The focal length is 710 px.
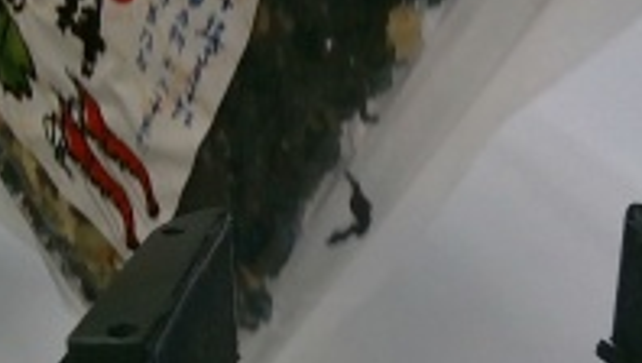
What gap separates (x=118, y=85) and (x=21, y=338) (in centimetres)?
20.2

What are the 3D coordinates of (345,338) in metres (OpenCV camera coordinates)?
(0.011, 0.065, 0.290)

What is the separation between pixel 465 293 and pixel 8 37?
0.20 meters

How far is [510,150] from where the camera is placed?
14.17 inches

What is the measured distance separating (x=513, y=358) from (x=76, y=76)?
18.8cm

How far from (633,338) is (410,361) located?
18.6 centimetres

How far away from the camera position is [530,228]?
31.8 centimetres

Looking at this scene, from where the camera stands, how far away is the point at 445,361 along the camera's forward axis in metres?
0.27

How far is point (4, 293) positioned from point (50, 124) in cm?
18.7

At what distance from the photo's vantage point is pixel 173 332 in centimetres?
7.5

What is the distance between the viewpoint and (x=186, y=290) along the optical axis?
81 mm

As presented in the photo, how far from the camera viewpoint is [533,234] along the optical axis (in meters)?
0.31

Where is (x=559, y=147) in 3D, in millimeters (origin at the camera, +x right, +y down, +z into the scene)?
(123, -17, 356)

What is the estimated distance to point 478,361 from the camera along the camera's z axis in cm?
27.1

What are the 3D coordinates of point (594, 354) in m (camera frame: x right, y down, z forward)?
(0.106, 0.067, 0.264)

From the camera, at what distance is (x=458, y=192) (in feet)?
1.12

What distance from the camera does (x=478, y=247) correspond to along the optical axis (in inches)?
12.38

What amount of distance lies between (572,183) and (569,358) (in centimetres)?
10.1
